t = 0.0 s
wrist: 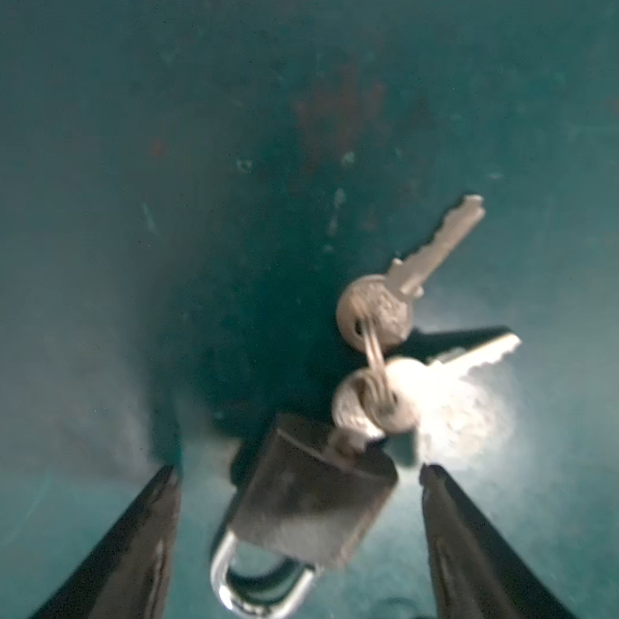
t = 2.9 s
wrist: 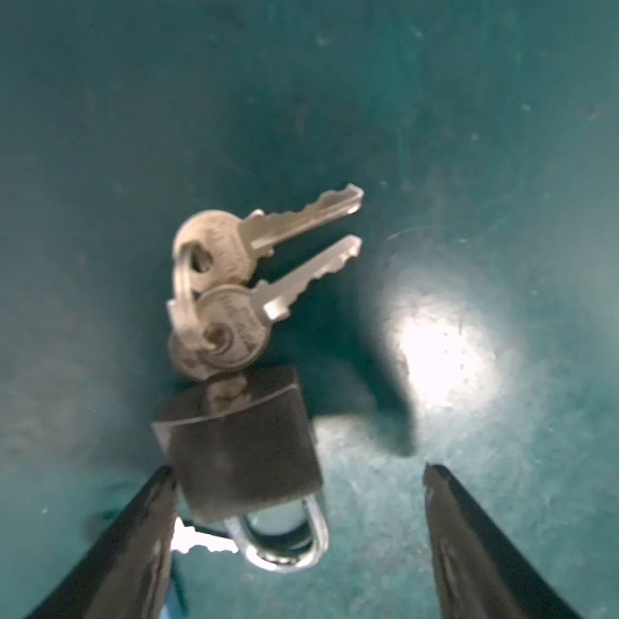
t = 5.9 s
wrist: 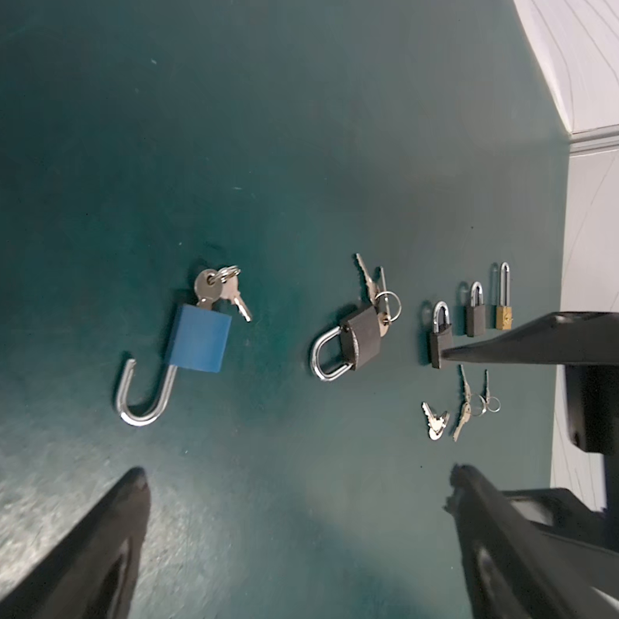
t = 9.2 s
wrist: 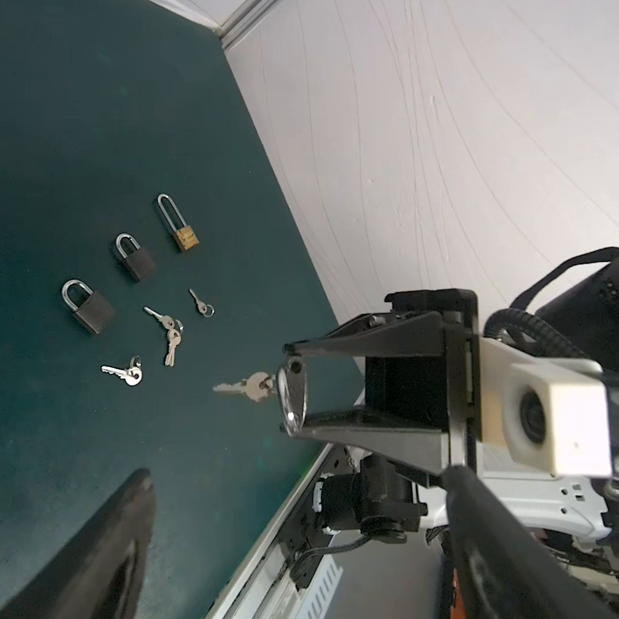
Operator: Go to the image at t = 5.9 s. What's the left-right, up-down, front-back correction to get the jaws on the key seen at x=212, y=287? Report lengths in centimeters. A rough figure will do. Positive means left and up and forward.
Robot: +4, +0, +9
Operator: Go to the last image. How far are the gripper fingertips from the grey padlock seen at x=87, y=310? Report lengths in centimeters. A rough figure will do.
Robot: 34
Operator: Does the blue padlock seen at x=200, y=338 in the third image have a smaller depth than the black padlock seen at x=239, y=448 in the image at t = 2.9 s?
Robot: No
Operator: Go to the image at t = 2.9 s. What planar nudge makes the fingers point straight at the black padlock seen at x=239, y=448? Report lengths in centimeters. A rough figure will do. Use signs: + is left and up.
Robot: +1, +2
